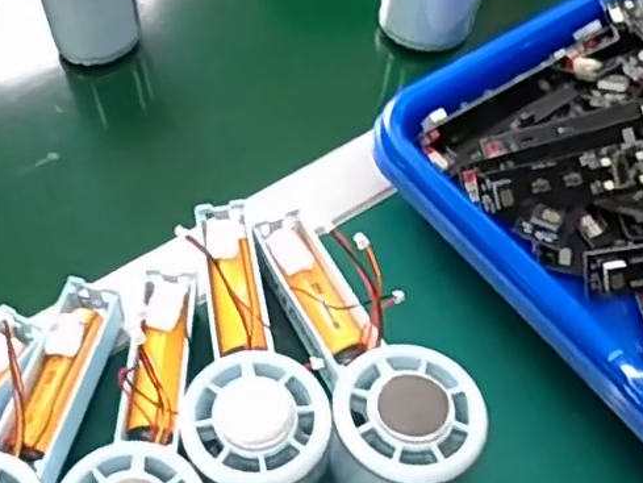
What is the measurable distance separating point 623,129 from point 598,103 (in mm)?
27

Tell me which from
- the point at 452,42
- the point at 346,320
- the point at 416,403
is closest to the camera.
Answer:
the point at 416,403

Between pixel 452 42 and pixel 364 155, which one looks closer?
pixel 364 155

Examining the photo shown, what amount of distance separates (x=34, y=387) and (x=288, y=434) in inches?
4.61

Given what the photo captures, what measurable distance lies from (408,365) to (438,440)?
0.033 metres

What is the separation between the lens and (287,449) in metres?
0.280

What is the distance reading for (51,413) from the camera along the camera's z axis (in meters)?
0.306

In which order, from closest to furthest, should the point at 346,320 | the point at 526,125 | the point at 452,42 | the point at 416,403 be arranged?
the point at 416,403
the point at 346,320
the point at 526,125
the point at 452,42

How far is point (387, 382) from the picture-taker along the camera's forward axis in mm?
298

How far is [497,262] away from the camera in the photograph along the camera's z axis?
35.7 centimetres

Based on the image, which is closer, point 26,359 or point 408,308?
point 26,359

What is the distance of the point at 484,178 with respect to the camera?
37.8 centimetres

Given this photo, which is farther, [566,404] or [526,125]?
[526,125]

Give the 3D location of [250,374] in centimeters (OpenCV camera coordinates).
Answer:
(-2.9, 5.3, 29.8)

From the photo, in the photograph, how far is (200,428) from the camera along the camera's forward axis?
283 mm

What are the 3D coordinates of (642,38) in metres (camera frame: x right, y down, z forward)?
(0.163, -0.103, 0.421)

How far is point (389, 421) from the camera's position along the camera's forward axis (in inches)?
11.36

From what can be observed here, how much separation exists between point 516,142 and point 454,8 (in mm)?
122

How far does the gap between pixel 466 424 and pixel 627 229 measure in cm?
15.0

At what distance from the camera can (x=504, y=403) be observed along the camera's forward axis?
1.160 ft

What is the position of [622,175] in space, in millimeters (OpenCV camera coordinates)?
(140, -30, 380)

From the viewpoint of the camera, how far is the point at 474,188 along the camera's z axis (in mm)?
380

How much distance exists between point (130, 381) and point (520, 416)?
0.176 meters
